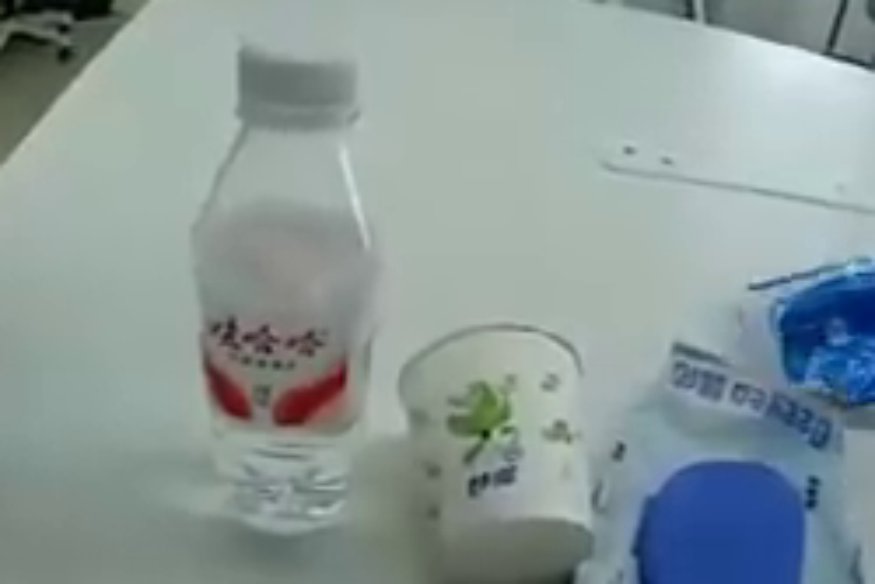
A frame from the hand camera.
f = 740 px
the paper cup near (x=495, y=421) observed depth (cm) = 24.6
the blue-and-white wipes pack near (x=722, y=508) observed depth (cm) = 28.3
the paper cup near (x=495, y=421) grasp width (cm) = 5.5
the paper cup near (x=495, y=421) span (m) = 0.093
